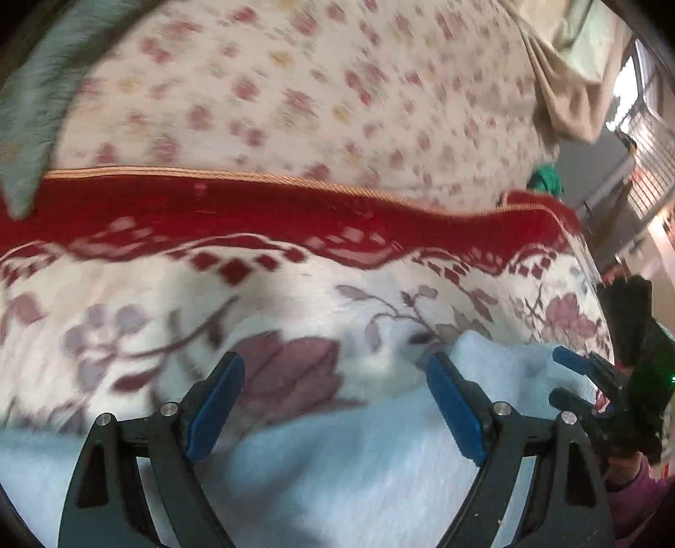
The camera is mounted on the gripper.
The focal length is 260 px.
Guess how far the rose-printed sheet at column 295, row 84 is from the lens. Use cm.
23.0 centimetres

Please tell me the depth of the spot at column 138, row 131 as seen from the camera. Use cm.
17.6 centimetres

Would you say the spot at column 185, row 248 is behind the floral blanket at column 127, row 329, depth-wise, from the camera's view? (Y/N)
Y

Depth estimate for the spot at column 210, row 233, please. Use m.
0.234 metres

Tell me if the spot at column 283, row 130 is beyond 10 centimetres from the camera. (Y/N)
Y

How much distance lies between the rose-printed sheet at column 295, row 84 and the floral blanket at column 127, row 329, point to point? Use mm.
294 millimetres

